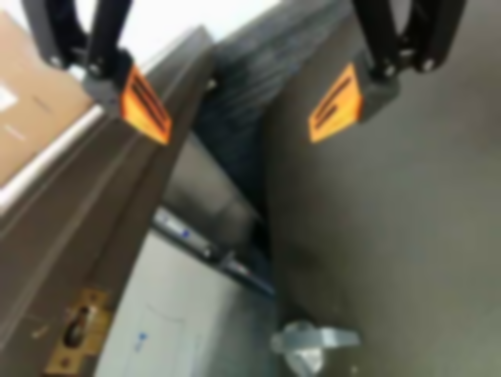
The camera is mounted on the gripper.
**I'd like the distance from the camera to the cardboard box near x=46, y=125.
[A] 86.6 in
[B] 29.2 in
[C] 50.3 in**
[B]

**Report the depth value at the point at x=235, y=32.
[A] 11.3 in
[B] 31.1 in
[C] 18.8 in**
[B]

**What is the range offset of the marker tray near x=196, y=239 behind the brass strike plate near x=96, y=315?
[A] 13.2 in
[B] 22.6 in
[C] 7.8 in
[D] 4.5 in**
[B]

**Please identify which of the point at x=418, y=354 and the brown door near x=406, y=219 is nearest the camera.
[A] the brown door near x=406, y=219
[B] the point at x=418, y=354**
[B]

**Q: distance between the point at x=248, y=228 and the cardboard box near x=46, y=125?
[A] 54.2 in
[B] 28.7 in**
[A]

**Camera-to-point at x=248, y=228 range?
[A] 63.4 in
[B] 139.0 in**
[A]

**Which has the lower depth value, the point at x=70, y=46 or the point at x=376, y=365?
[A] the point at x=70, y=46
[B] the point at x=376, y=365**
[A]

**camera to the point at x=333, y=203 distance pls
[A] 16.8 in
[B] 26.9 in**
[A]

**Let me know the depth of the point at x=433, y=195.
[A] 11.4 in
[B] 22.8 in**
[A]

